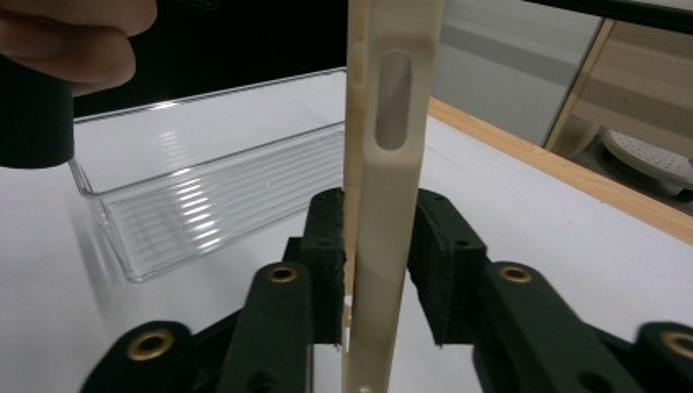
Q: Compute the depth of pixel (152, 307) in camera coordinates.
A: Somewhere near 0.216 metres.
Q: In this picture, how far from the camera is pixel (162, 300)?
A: Roughly 0.220 metres.
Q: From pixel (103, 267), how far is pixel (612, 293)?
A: The distance is about 0.354 metres.
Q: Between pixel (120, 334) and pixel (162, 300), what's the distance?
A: ~0.028 metres
